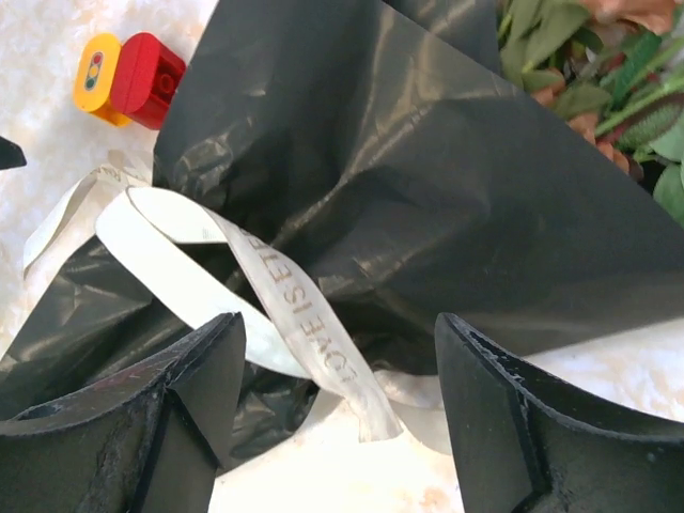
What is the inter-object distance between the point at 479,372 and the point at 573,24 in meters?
0.167

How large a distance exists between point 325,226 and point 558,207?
10.3cm

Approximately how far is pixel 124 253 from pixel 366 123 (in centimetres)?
12.9

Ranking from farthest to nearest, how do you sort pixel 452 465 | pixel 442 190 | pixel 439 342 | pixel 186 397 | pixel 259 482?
pixel 259 482 → pixel 452 465 → pixel 442 190 → pixel 439 342 → pixel 186 397

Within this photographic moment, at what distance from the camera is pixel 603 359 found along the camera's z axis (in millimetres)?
240

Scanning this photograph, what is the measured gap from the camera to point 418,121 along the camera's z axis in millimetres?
204

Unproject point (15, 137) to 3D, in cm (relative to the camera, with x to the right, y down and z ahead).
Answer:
(-29.7, -10.8, 42.0)

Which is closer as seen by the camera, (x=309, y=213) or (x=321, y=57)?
(x=321, y=57)

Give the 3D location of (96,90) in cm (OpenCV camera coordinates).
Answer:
(-18.5, -12.5, 34.9)

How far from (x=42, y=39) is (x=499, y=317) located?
471 millimetres

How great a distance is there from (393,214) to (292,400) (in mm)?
114

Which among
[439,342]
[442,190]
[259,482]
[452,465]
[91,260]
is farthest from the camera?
[259,482]

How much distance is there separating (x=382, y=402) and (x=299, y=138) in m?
0.129

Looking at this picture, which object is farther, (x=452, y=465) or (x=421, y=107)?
(x=452, y=465)

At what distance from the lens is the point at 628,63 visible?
192mm

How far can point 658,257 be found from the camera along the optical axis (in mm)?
183

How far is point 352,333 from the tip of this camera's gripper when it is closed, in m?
0.083

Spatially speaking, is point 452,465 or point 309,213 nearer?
point 309,213

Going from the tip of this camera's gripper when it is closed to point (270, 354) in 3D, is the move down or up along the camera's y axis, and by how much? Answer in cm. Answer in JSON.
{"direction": "down", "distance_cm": 2.4}

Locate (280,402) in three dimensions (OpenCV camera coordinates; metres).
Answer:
(-0.033, 0.078, 0.245)

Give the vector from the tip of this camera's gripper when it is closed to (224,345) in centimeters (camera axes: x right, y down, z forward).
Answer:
(-3.0, 0.2, -2.5)

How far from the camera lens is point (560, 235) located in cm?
18.5

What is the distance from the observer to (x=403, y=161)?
0.683 ft

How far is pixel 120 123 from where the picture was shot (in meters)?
0.376

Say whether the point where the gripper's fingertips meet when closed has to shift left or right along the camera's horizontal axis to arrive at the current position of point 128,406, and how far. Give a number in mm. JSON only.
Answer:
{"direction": "left", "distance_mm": 33}

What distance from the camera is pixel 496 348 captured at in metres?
0.110

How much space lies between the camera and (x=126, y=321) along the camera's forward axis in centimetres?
24.3
